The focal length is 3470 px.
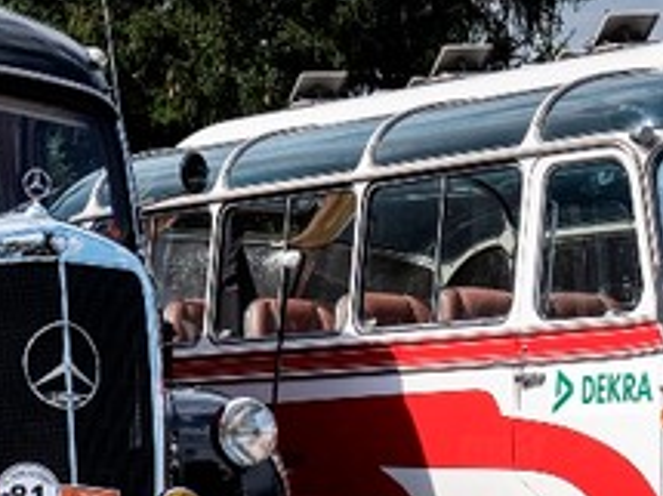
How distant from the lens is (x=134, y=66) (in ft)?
127

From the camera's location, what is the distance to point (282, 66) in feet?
125

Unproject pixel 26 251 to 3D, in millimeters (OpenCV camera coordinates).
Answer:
(-1015, 9, 11509)

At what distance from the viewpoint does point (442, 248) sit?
14497 mm

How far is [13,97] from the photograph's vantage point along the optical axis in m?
13.2

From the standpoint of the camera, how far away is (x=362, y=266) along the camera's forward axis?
15091mm

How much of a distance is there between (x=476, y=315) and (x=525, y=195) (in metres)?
0.60

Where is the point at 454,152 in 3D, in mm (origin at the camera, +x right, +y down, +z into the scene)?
(510, -396, 14489)

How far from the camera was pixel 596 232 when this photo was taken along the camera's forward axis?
13489mm

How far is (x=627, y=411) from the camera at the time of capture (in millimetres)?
13122

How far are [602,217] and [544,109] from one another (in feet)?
2.39

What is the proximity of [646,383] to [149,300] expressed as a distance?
7.04 feet

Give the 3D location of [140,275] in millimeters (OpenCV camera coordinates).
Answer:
(-655, 95, 11877)

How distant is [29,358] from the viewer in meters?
11.5

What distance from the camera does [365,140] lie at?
605 inches

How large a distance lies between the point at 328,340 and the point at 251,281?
0.82 meters
